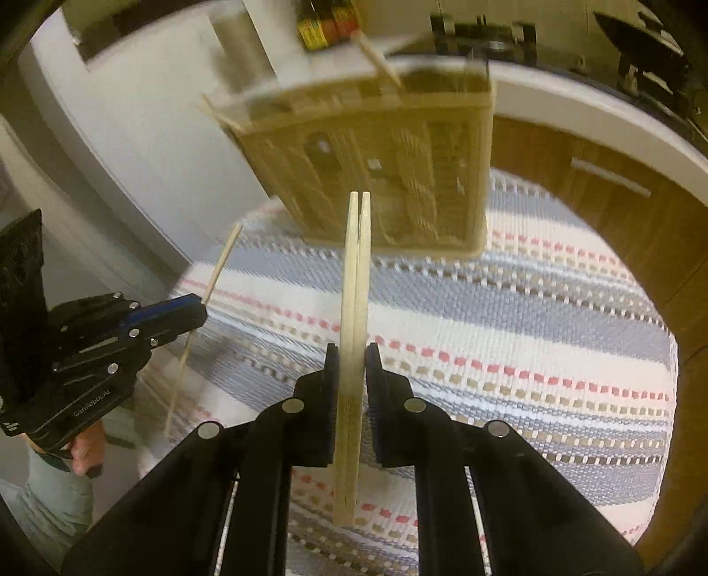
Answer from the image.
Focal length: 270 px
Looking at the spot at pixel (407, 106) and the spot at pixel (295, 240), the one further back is the spot at pixel (295, 240).
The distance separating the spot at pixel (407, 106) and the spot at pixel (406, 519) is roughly 26 cm.
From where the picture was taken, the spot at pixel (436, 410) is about 8 cm away.
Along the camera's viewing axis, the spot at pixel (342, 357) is 12 cm out.
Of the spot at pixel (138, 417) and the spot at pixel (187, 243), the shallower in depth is the spot at pixel (138, 417).
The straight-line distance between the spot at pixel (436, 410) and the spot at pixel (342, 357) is 5 cm.
